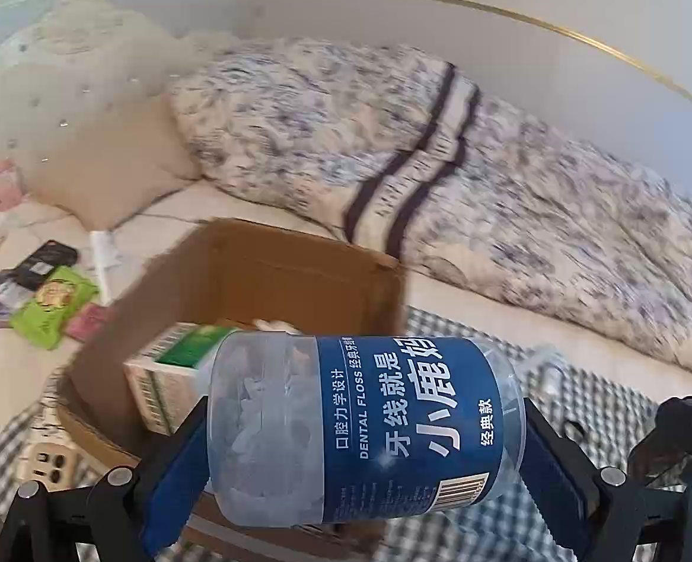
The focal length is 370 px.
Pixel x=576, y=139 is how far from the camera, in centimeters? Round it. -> 80 centimetres
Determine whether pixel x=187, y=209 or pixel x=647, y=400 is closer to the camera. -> Pixel x=647, y=400
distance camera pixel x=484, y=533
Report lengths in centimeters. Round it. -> 26 centimetres
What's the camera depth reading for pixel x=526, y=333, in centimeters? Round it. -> 52 centimetres
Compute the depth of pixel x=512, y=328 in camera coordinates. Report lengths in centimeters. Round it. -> 53 centimetres
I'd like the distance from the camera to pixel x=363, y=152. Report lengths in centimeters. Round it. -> 78 centimetres
